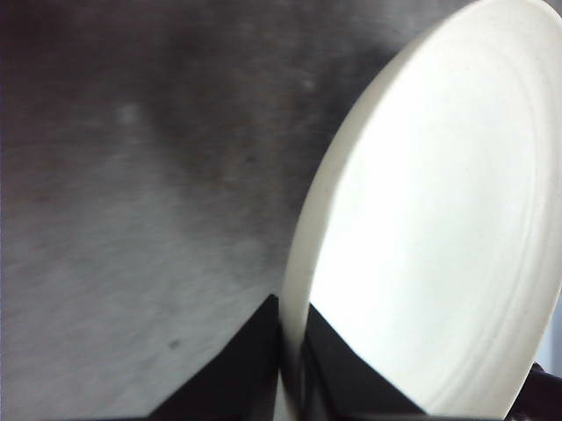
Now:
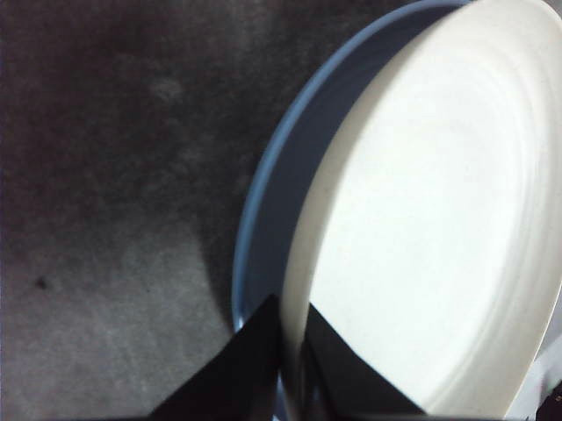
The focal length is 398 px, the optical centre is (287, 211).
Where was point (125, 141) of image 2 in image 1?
[292, 104]
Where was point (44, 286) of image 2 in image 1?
[254, 161]
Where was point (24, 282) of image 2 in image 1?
[248, 156]
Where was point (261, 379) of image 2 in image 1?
on the gripper
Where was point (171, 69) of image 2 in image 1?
[313, 78]
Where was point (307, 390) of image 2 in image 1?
on the gripper
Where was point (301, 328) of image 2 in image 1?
on the gripper
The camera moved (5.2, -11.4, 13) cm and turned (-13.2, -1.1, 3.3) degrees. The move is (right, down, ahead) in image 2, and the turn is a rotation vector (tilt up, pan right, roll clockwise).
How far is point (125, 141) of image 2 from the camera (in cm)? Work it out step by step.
In image 1: (292, 104)
Lens distortion: small
Corrected for the turn = (292, 104) rotated by (13.2, 1.1, -3.3) degrees = (291, -3)
Disparity in x = 291 - 125 = 166 px
Pixels from centre = 291 - 287 = 4 px
Depth = (focal length · move right - pixels from centre · move ahead) / disparity = (398 · 5.2 - 4 · 13) / 166 = (2069.6 - 52) / 166 = 2017.6 / 166 = 12.2 cm
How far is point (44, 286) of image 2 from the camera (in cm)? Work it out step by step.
In image 1: (254, 161)
Lens distortion: small
Corrected for the turn = (254, 161) rotated by (13.2, 1.1, -3.3) degrees = (254, 65)
Disparity in y = 65 - 286 = -221 px
Pixels from centre = 65 - 211 = -146 px
Depth = (focal length · move down - pixels from centre · move ahead) / disparity = (398 · (-11.4) - (-146) · 13) / (-221) = (-4537.2 - (-1898)) / (-221) = -2639.2 / (-221) = 11.9 cm
